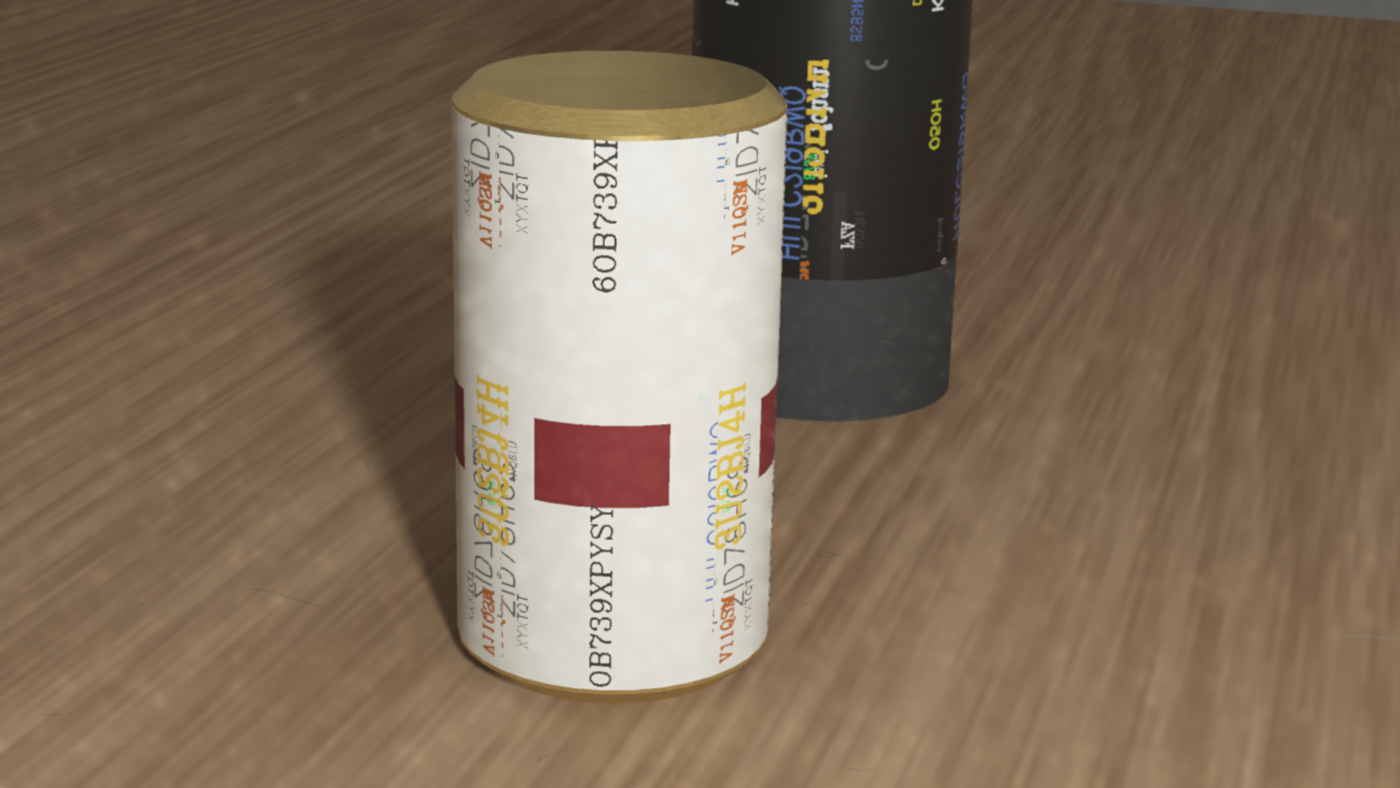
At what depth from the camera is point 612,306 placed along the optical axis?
43.6cm

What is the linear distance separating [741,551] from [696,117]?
9.1 centimetres

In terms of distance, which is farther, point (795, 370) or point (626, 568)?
point (795, 370)

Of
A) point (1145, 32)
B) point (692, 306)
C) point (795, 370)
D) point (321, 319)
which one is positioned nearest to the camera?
point (692, 306)

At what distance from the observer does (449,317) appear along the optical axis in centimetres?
71.2

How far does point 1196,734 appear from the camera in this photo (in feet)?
1.514

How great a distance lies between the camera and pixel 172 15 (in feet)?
3.908

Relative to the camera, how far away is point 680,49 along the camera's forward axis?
3.727ft

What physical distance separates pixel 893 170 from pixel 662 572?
191mm

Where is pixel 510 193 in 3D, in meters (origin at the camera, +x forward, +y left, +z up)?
(0.436, 0.036, 0.038)

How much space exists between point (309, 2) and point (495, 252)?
2.734 ft

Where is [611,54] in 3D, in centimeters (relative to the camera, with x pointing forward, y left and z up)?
(47.9, 1.8, 7.0)

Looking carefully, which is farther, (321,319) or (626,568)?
(321,319)

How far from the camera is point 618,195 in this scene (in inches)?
16.90

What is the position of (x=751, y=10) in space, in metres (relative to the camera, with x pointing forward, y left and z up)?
(0.602, -0.013, 0.100)

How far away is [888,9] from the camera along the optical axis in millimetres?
596

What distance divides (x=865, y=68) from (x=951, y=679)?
0.186 m

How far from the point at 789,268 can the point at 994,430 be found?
7.1 centimetres

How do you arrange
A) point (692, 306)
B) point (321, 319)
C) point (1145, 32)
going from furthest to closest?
point (1145, 32) > point (321, 319) > point (692, 306)

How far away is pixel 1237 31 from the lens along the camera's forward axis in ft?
4.005

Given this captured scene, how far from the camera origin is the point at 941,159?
0.621 m

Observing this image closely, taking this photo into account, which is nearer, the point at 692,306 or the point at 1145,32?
the point at 692,306

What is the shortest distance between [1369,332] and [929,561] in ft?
0.799
